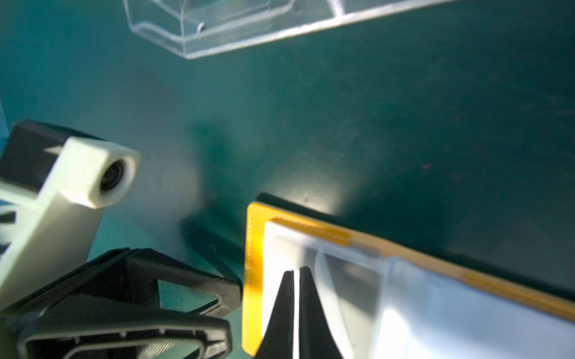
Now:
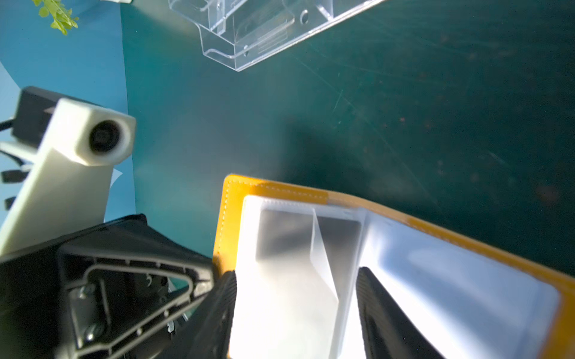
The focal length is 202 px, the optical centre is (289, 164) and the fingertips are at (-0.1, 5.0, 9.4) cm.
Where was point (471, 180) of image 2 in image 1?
[502, 247]
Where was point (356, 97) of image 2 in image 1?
[368, 127]
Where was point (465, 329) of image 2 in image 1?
out of view
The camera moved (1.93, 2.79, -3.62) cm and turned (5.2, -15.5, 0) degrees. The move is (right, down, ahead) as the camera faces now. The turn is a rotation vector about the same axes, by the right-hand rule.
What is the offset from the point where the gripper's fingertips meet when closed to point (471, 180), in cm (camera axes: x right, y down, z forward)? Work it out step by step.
Same point in image 1: (502, 247)
Lens distortion: small
Corrected for the turn = (502, 247) rotated by (-5.2, 15.5, 0) degrees = (692, 317)
Shift in x = 692 - 471 = 221 px
Pixels from centre = 692 - 289 = 403 px
Depth = (focal length * move right - pixels from centre * move ahead) / shift = (202 * 1.93 - 403 * (-3.62)) / 221 = (389.86 - (-1458.86)) / 221 = 1848.72 / 221 = 8.4 cm
Right of the camera = (x - centre x) * depth / focal length = (471 - 289) * 8.4 / 202 = 7.6 cm
Down from the camera = (y - centre y) * depth / focal length = (180 - 164) * 8.4 / 202 = 0.7 cm
From the fingertips = (right, down, depth) - fingertips = (7.6, 0.7, 8.4) - (-0.1, 5.0, 9.4) = (7.7, -4.3, -1.0) cm
If I closed now, would that point be between the fingertips? no
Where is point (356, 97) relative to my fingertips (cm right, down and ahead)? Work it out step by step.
Same point in image 1: (368, 127)
Lens distortion: small
Corrected for the turn = (368, 127) rotated by (-5.2, 15.5, 0) degrees = (439, 141)
Shift in x = 439 - 356 = 83 px
Pixels from centre = 439 - 289 = 150 px
Depth = (focal length * move right - pixels from centre * move ahead) / shift = (202 * 1.93 - 150 * (-3.62)) / 83 = (389.86 - (-543)) / 83 = 932.86 / 83 = 11.2 cm
Right of the camera ~ 3.7 cm
Down from the camera ~ -3.5 cm
From the fingertips = (right, down, depth) - fingertips = (3.7, -3.5, 11.2) - (-0.1, 5.0, 9.4) = (3.8, -8.5, 1.8) cm
If I closed now, would that point be between the fingertips? no
